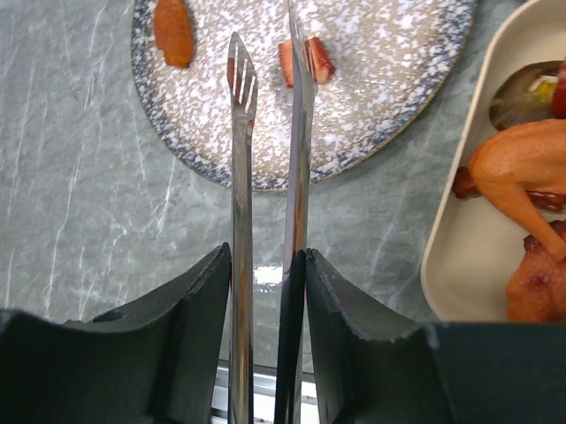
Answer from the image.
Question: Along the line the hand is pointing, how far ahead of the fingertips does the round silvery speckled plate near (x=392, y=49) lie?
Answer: 154 mm.

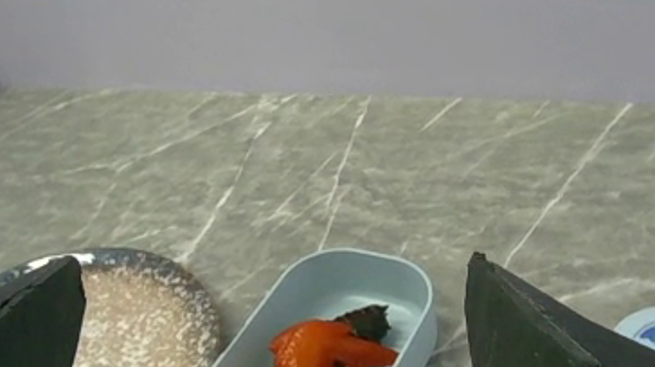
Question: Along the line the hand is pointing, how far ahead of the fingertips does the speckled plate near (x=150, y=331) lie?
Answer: 159 mm.

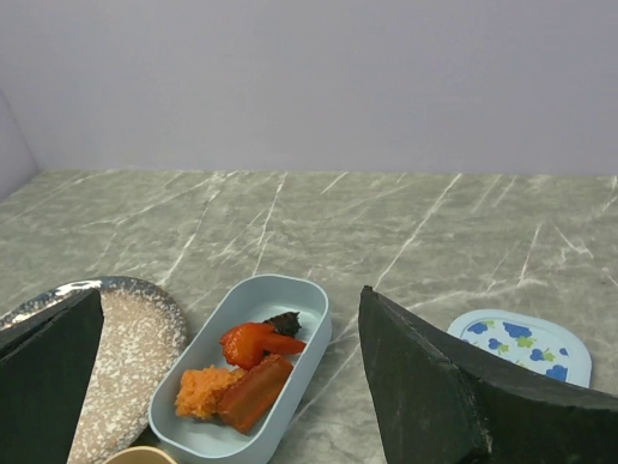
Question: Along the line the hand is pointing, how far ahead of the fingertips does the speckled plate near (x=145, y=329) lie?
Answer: 167 mm.

